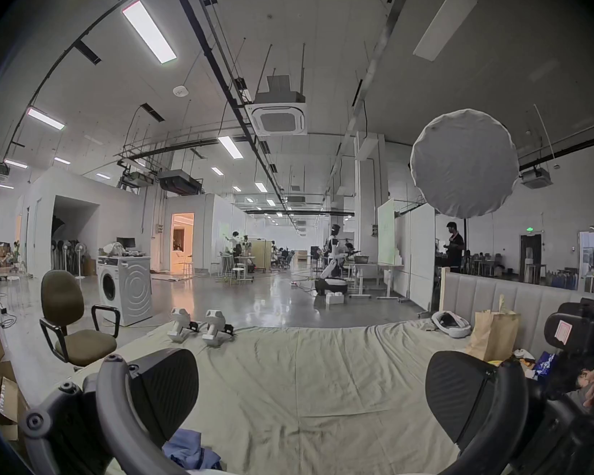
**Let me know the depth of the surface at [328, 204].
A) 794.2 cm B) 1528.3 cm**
A) 794.2 cm

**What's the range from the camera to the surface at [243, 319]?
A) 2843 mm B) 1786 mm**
A) 2843 mm

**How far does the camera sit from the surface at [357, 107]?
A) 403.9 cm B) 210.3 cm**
A) 403.9 cm

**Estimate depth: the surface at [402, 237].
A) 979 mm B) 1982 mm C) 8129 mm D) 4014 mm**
D) 4014 mm

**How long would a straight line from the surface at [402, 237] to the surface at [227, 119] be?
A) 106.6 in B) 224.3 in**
B) 224.3 in

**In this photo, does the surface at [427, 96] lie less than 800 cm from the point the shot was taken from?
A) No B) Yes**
B) Yes

